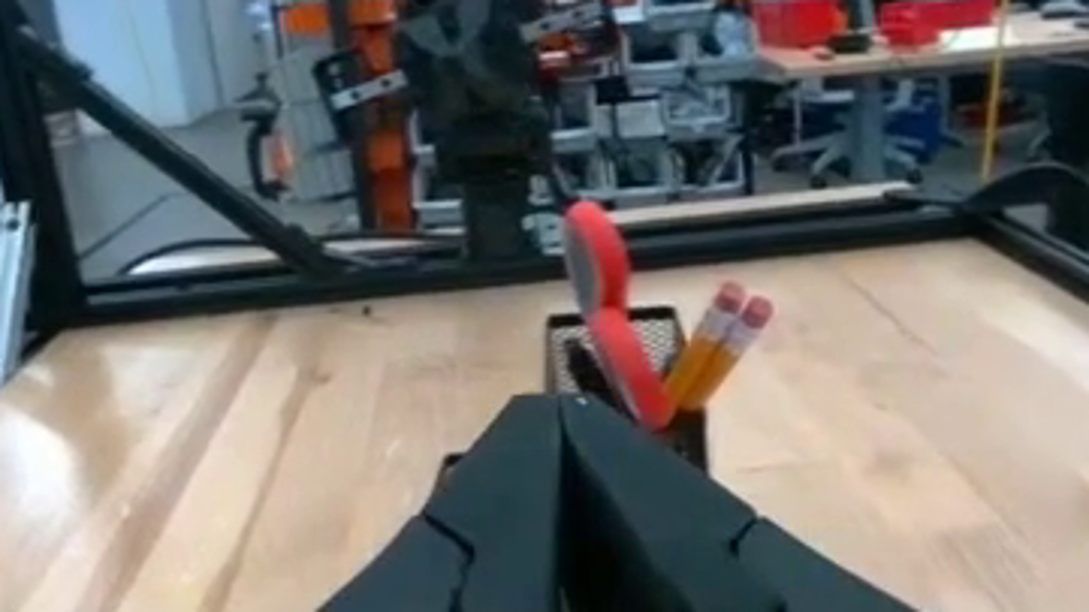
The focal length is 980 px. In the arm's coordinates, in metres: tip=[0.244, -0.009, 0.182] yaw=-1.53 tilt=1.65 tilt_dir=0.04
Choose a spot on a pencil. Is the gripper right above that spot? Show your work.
Pencil: at (755, 318)
Spot straight below the gripper: below the image
Offset right in the image: about 0.066 m
Offset up in the image: about 0.157 m
Image right, in the arm's axes = (cos(yaw), sin(yaw)) = (cos(-1.53), sin(-1.53)) = (0.041, -0.999)
Image up, in the arm's axes = (-sin(yaw), cos(yaw)) = (0.999, 0.041)
Move = offset right * image right + offset up * image up = 0.066 * (0.041, -0.999) + 0.157 * (0.999, 0.041) = (0.160, -0.059) m
Goal = tip + move = (0.244, -0.009) + (0.160, -0.059) = (0.404, -0.068) m
Length of the move = sqrt(0.160^2 + (-0.059)^2) = 0.171 m
Lined up (within 0.02 m)? 0.171 >= 0.02, so no
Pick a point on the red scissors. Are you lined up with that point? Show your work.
Red scissors: at (592, 236)
Spot straight below the gripper: below the image
Offset right in the image: about 0.025 m
Offset up in the image: about 0.175 m
Image right, in the arm's axes = (cos(yaw), sin(yaw)) = (cos(-1.53), sin(-1.53)) = (0.041, -0.999)
Image up, in the arm's axes = (-sin(yaw), cos(yaw)) = (0.999, 0.041)
Move = offset right * image right + offset up * image up = 0.025 * (0.041, -0.999) + 0.175 * (0.999, 0.041) = (0.176, -0.018) m
Goal = tip + move = (0.244, -0.009) + (0.176, -0.018) = (0.420, -0.027) m
Length of the move = sqrt(0.176^2 + (-0.018)^2) = 0.177 m
Lined up (within 0.02 m)? 0.177 >= 0.02, so no
